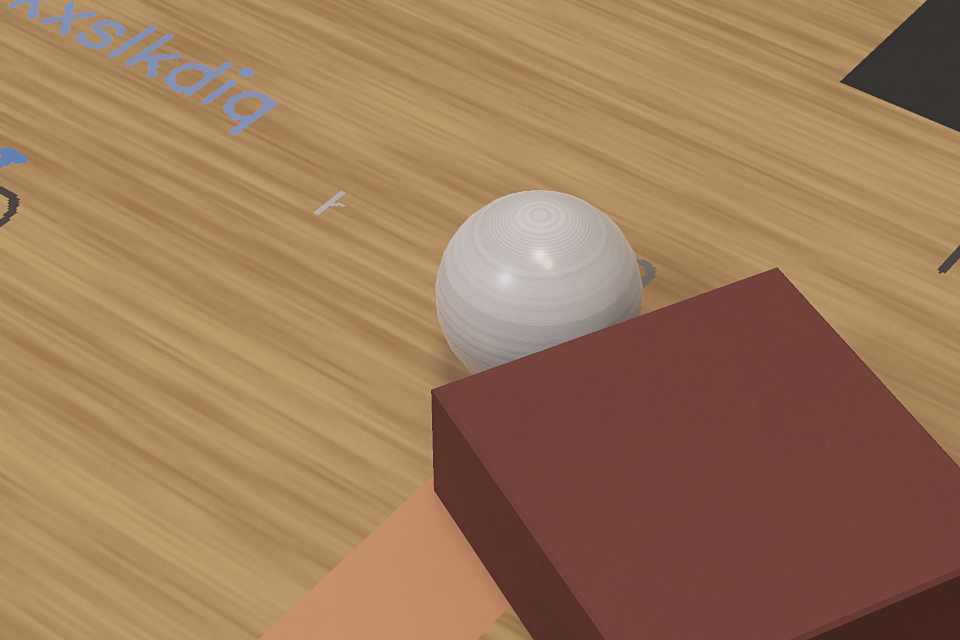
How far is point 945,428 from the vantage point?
1.408 feet

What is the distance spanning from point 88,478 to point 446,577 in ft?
0.237

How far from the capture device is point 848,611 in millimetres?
360

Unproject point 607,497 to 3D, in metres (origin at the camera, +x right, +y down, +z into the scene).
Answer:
(0.022, 0.030, 0.378)

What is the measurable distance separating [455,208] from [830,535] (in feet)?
0.452

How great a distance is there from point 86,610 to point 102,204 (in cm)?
11.3

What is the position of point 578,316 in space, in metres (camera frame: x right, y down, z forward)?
(0.018, -0.001, 0.410)

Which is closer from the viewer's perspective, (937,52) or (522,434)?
(522,434)

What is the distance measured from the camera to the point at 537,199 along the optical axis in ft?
1.374

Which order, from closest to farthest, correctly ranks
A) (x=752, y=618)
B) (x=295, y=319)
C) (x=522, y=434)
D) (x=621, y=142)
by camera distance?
(x=752, y=618) → (x=522, y=434) → (x=295, y=319) → (x=621, y=142)

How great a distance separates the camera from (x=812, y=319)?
41.1 cm

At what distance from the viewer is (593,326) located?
41.2 cm

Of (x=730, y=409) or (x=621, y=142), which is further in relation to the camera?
(x=621, y=142)

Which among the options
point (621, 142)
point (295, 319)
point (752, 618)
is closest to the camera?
point (752, 618)

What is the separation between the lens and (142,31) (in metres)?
0.526

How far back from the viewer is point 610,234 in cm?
41.8

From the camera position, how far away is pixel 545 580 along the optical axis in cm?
37.4

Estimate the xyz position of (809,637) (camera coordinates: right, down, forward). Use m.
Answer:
(0.053, 0.051, 0.357)

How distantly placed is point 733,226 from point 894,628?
0.422ft

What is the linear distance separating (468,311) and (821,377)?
0.066 m

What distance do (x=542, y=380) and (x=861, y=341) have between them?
8.1 cm

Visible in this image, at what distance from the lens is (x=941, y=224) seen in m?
0.474

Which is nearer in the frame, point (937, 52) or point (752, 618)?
point (752, 618)
